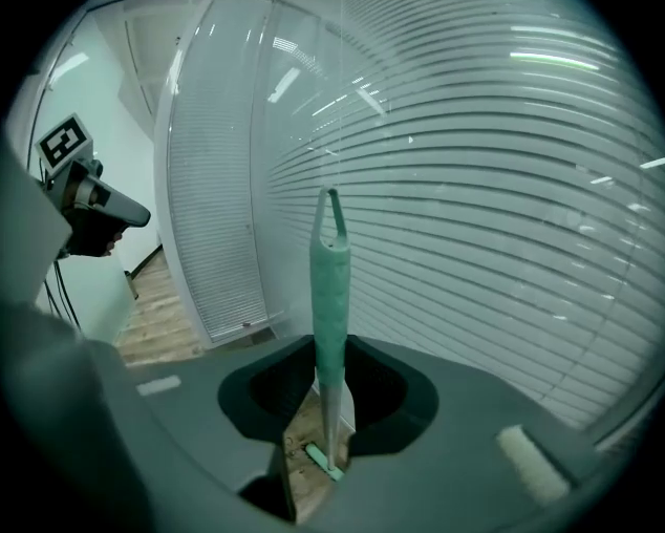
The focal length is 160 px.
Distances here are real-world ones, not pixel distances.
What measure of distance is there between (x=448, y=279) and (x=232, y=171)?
943 millimetres

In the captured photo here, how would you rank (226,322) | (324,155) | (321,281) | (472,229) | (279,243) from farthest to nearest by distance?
(226,322) > (279,243) > (324,155) > (472,229) > (321,281)

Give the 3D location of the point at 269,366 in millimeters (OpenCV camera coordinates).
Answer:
(-29, 46, 64)

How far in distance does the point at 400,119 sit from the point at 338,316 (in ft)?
0.885

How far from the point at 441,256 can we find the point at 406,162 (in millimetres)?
139

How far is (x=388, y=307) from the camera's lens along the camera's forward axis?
27.5 cm

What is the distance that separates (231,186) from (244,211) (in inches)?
5.86

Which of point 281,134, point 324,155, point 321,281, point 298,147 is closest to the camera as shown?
point 321,281

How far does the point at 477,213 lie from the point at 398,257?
0.127 meters

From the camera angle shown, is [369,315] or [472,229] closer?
[472,229]

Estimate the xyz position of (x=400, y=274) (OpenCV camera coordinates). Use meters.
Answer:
(0.108, 0.013, 0.242)

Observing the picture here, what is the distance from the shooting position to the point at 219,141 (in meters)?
0.543

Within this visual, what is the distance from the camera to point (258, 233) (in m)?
0.786

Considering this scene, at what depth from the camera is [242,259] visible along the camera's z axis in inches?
33.02

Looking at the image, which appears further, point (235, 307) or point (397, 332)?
point (235, 307)

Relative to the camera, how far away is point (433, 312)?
0.681 ft

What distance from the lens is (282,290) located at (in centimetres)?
68.1

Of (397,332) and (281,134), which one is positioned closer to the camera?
(397,332)

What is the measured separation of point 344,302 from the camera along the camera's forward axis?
0.086 metres

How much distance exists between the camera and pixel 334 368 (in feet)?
0.329

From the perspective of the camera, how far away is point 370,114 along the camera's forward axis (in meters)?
0.196

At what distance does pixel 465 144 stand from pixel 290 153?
1.492 ft

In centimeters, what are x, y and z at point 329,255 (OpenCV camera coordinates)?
(-0.1, -0.5, 7.6)
